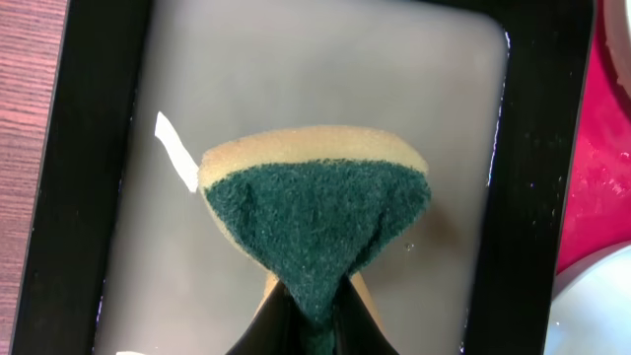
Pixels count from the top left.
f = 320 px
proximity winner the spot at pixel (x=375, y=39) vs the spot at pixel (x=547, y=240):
spot at pixel (x=547, y=240)
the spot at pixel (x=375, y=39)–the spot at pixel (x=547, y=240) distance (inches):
4
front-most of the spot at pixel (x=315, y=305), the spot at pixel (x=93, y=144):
spot at pixel (x=315, y=305)
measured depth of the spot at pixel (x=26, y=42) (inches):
6
